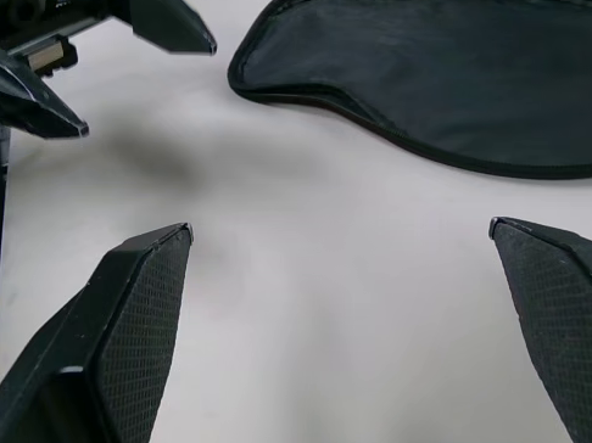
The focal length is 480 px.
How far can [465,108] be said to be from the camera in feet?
0.876

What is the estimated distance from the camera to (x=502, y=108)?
26.2 centimetres

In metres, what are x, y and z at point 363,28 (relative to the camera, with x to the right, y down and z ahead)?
(0.049, -0.140, 0.339)

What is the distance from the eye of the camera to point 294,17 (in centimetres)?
36.9

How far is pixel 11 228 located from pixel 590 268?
273 mm

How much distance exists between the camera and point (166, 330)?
87mm

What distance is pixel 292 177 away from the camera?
0.259m

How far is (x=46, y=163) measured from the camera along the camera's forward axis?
30.0cm

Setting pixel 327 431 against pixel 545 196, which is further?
pixel 545 196

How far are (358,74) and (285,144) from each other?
71 millimetres

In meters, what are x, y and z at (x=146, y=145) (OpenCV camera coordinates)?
(-0.094, -0.048, 0.299)

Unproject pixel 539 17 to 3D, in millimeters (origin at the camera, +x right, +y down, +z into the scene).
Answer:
(165, -139, 316)

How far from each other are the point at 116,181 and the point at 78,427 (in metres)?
0.231

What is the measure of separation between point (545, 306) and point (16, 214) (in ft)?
0.893

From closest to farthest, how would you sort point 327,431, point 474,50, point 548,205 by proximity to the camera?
point 327,431 < point 548,205 < point 474,50

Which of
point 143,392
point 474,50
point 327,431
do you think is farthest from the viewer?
point 474,50

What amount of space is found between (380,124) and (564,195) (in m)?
0.100

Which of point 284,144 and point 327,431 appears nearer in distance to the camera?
point 327,431

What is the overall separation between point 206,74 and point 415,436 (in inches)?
11.98

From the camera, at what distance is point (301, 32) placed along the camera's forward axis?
1.160 feet

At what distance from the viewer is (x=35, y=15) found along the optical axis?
0.711ft

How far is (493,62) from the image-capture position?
293mm

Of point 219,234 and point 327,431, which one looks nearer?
point 327,431
